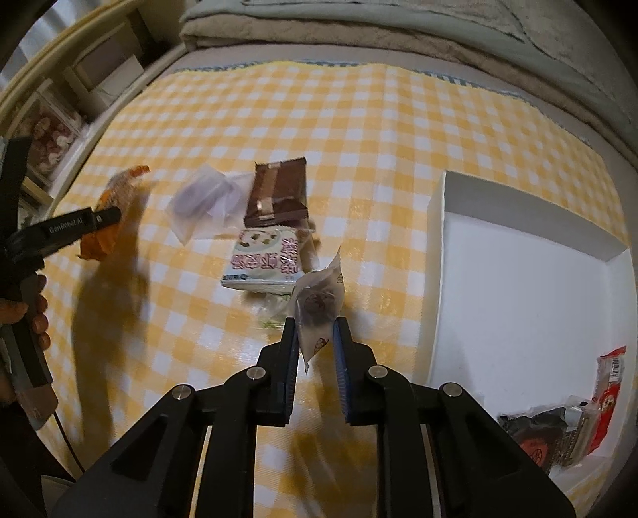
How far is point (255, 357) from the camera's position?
167 millimetres

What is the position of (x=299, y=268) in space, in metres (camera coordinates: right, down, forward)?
(-0.009, 0.004, 0.156)

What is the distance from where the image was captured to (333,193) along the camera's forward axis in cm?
20.9

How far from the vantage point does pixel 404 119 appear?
230 mm

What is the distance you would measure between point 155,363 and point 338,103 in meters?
0.340

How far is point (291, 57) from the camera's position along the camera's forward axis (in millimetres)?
355

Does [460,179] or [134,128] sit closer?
[460,179]

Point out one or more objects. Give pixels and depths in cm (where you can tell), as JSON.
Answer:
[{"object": "clear pouch", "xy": [203, 199]}, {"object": "white printed packet", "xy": [263, 259], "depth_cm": 16.0}, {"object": "white shallow box", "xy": [518, 223], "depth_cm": 16.1}, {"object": "red packet", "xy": [605, 398]}, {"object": "brown chocolate packet", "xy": [277, 193], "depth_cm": 20.4}, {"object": "small clear sachet", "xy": [319, 298]}]

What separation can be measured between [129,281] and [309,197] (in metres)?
0.202

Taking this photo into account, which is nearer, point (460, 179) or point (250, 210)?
point (460, 179)

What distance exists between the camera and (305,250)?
0.194 meters

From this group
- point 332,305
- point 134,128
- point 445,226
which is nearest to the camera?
point 332,305

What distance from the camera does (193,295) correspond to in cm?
19.0

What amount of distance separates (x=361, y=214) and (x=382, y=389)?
6.03 inches

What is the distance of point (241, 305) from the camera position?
0.182 metres

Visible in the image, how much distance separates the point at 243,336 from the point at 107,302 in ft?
0.570

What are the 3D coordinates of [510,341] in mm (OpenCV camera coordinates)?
(156, 62, 140)

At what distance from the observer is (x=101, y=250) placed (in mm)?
164
